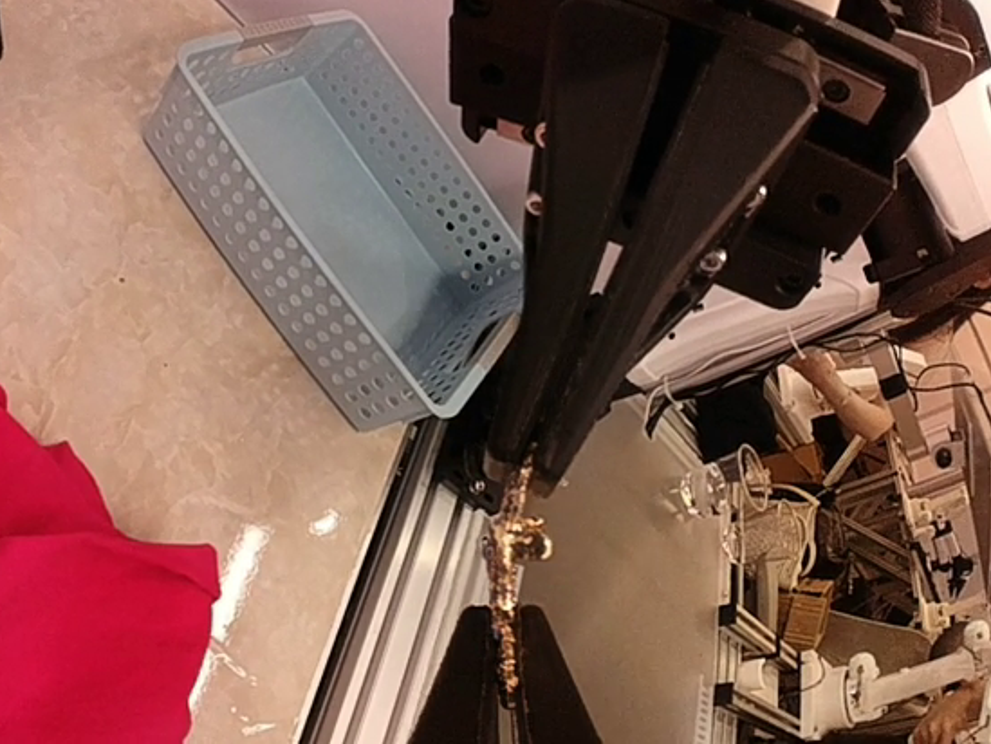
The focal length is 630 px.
1. Give the lateral move that would center the gripper on the garment seen at (62,627).
(a) left by 17 centimeters
(b) right by 17 centimeters
a
2. What's the approach distance from the fingertips to the garment seen at (62,627) (cm)? No need to be exact.
6 centimeters
